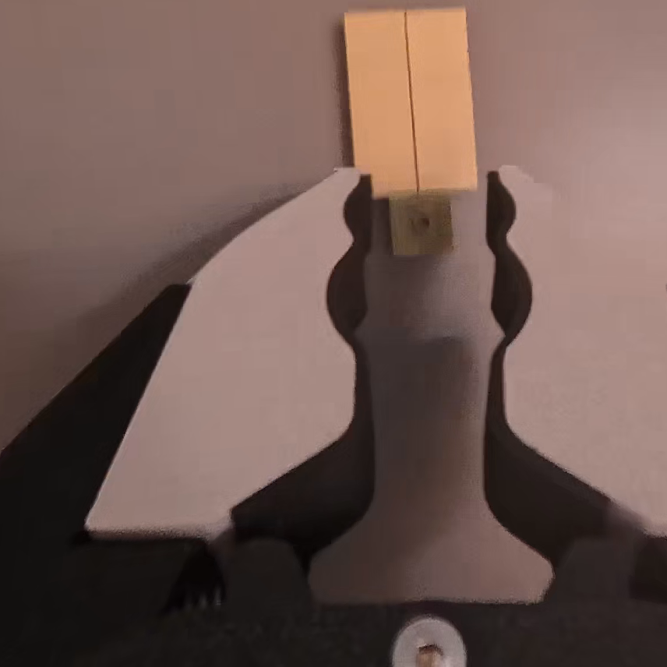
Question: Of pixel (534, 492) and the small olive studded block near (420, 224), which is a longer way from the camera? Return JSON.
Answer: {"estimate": "small olive studded block near (420, 224)"}

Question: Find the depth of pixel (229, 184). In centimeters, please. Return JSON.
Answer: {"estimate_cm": 16.7}

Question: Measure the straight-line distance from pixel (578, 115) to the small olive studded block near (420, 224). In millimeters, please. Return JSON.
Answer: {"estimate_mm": 56}

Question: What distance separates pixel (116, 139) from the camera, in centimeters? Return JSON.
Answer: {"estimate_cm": 16.6}

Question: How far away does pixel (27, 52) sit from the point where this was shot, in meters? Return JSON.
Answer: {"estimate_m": 0.164}

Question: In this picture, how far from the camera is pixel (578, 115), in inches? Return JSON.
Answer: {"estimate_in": 6.3}

